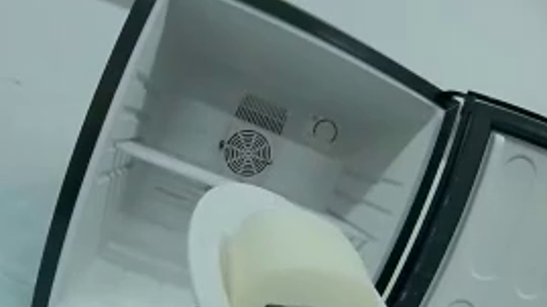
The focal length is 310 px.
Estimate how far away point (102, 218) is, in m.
0.403
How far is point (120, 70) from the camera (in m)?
0.298
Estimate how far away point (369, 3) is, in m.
0.829
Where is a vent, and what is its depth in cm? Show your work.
Pixel: (259, 112)
Endpoints: (238, 103), (285, 123)
Apparent size = √((285 - 238)² + (123 - 103)²) = 51 px
Physical size ≈ 8.8 cm
Distance from the camera = focal length × physical size / apparent size = 310 × 8.8 / 51 = 53.5 cm
